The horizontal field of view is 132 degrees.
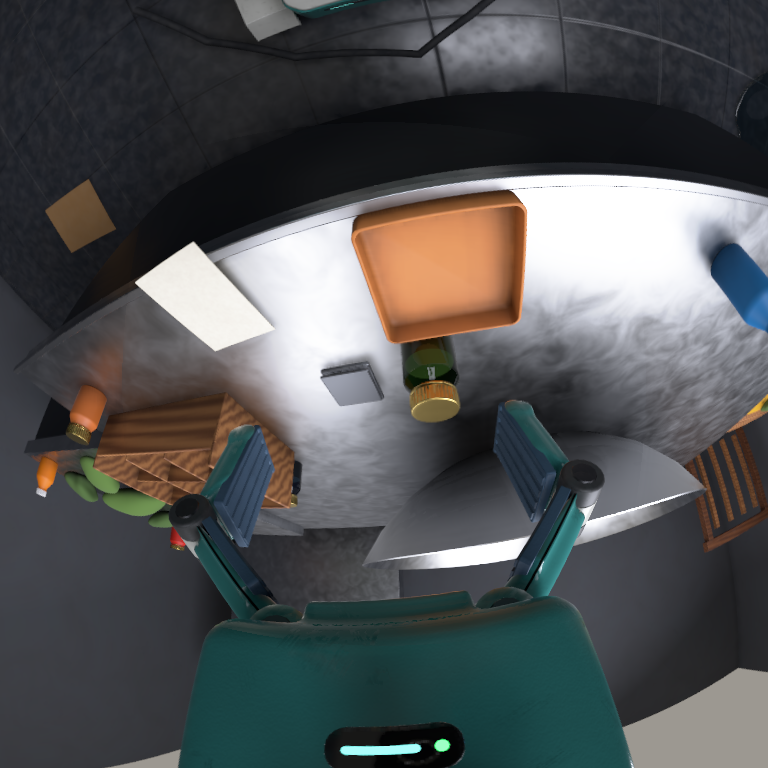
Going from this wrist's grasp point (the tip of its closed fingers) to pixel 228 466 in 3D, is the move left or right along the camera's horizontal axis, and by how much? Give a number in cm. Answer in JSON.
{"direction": "left", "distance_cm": 5.2}

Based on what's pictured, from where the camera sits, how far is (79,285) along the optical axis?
1.036m

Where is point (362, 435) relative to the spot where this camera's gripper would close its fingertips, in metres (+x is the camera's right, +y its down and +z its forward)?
(-0.035, 0.064, 0.416)

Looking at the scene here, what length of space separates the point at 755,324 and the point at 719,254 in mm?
89

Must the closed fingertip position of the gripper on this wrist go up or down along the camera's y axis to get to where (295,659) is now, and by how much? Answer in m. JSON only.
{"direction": "down", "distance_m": 0.022}

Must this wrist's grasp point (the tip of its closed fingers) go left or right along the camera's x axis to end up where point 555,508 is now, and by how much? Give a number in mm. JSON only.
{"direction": "right", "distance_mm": 48}

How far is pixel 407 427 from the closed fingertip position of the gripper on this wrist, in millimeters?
401

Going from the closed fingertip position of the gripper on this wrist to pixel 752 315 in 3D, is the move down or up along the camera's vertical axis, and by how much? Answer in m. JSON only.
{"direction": "up", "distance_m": 0.094}

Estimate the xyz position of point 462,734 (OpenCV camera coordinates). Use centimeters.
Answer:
(1.1, 4.8, 2.6)

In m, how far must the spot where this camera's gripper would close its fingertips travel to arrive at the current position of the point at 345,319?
0.216

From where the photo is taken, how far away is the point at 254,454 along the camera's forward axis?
11.8 centimetres

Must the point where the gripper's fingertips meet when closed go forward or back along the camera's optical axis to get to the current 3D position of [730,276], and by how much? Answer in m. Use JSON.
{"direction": "forward", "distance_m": 0.074}

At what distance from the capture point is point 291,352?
0.368 m

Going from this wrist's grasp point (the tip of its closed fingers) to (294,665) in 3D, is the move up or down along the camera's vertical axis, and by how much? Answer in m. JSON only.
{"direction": "down", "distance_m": 0.022}

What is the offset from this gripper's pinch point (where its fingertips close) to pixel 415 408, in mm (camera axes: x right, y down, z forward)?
(30, 0, 165)

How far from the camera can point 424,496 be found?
0.566 m

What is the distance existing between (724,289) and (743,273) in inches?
1.47

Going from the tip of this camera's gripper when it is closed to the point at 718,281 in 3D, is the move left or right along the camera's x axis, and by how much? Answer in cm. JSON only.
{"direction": "right", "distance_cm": 38.9}

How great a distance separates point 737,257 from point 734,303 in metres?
0.053

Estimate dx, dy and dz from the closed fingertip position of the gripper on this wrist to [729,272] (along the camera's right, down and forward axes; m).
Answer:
(0.381, -0.145, 0.074)
